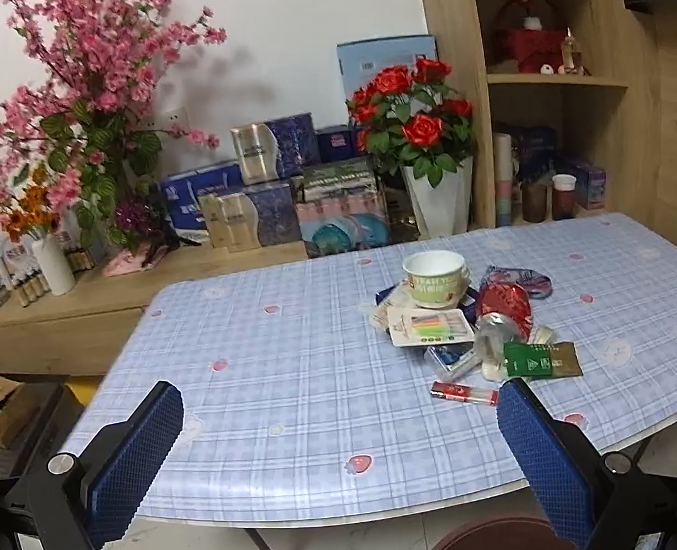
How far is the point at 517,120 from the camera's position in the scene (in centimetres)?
104.9

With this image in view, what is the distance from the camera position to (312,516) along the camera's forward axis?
0.357 m

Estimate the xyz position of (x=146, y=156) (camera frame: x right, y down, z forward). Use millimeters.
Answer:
(-615, -378, 1094)

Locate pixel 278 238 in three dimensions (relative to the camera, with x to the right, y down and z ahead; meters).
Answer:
(-0.163, -0.099, 1.045)

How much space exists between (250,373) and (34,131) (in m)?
0.920

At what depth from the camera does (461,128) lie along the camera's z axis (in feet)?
2.505

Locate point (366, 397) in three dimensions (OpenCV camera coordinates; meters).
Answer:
(0.036, 0.158, 0.482)

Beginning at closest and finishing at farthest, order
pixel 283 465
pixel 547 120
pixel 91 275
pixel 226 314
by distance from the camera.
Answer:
pixel 283 465
pixel 226 314
pixel 547 120
pixel 91 275

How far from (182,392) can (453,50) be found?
93.1 centimetres

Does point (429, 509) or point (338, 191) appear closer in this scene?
point (429, 509)

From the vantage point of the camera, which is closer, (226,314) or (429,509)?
(429,509)

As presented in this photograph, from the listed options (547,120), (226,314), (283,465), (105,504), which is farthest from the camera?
(547,120)

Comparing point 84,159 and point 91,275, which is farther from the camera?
point 91,275

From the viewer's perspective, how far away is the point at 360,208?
2.777 feet

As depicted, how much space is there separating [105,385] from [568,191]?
111.1cm

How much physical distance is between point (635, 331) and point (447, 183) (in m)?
0.509

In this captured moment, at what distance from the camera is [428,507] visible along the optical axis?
1.154 ft

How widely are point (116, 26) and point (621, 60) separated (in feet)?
4.594

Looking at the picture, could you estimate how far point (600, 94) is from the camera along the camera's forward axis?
79.6 cm

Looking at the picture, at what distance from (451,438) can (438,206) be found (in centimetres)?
58.5

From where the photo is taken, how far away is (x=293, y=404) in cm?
49.0

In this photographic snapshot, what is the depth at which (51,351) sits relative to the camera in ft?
3.318

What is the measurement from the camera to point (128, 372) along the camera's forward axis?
596 mm
